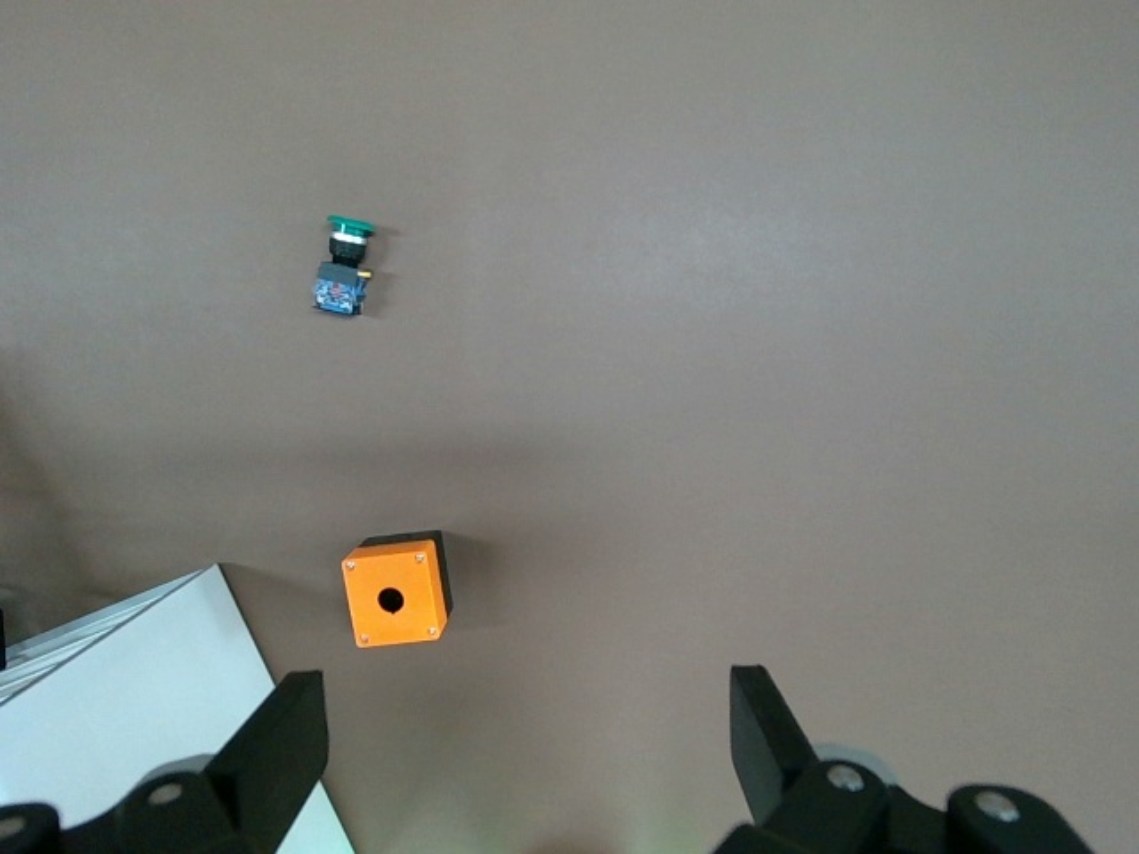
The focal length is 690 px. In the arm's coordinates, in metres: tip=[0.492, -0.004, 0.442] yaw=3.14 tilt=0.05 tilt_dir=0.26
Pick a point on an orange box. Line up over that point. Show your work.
Orange box: pixel (397, 586)
Where the gripper would land: (580, 431)
Offset right in the image: about -0.151 m
Offset up in the image: about -0.119 m
Image right, in the arm's axes = (cos(yaw), sin(yaw)) = (cos(3.14), sin(3.14)) = (-1.000, 0.002)
Image up, in the arm's axes = (-sin(yaw), cos(yaw)) = (-0.002, -1.000)
Move = offset right * image right + offset up * image up = -0.151 * (-1.000, 0.002) + (-0.119) * (-0.002, -1.000) = (0.151, 0.119) m
Target = tip + move = (0.492, -0.004) + (0.151, 0.119) = (0.643, 0.115) m
Length of the move = sqrt(0.151^2 + 0.119^2) = 0.192 m
Lined up already (within 0.02 m)? 0.192 >= 0.02, so no
